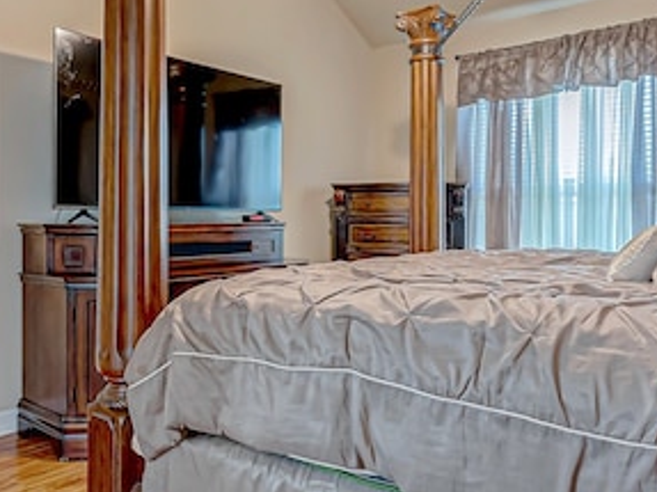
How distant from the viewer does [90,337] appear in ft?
9.04

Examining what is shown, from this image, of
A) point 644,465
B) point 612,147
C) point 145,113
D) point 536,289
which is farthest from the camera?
point 612,147

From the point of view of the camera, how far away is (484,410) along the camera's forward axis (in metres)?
1.14

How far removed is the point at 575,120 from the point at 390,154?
154cm

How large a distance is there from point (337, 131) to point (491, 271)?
313 cm

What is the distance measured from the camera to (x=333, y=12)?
4800mm

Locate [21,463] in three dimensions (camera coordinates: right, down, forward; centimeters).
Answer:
(-125, 89, 266)

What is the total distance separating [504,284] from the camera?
1.59 metres

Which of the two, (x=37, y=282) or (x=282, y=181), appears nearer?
(x=37, y=282)

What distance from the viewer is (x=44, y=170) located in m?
3.11

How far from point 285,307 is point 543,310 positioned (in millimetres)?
602

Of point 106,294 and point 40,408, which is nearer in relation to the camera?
point 106,294

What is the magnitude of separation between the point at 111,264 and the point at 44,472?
1279mm

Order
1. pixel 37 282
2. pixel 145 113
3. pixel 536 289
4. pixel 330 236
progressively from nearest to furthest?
pixel 536 289 → pixel 145 113 → pixel 37 282 → pixel 330 236

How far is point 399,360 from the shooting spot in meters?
1.26

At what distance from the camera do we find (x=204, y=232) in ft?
10.5

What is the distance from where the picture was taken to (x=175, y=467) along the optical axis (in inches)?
66.4

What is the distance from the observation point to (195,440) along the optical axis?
1660 mm

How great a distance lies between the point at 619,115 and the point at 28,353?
11.9 ft

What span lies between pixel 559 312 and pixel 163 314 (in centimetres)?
103

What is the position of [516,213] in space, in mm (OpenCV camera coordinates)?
(1357, -238, 4350)

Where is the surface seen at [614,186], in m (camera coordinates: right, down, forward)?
(1.86, -0.39, 3.89)

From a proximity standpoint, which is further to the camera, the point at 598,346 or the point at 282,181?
the point at 282,181
